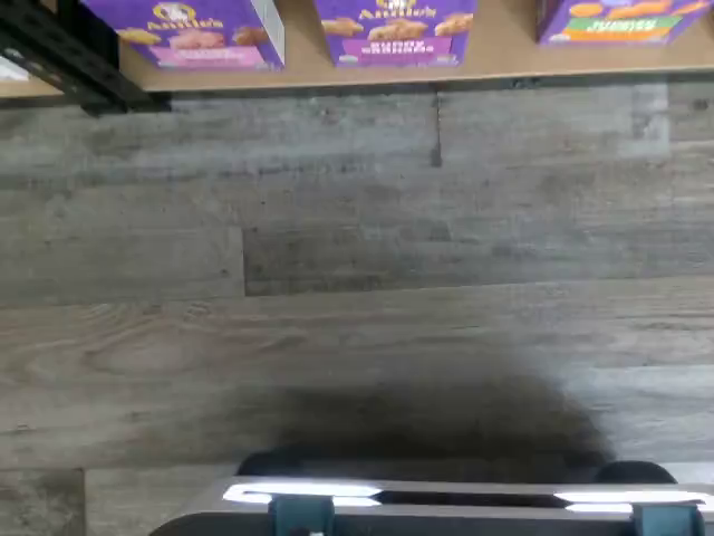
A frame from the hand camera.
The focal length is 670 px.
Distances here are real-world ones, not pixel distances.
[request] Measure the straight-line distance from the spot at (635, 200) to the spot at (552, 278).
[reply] about 5.1 inches
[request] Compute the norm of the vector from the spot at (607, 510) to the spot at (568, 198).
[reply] about 16.4 inches
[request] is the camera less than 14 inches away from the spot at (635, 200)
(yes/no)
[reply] no
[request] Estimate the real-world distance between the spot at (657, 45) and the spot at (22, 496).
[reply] about 34.9 inches
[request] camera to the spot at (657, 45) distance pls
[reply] about 28.3 inches
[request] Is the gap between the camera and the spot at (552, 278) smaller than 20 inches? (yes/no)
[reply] no
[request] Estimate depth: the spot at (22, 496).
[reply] about 32.0 inches
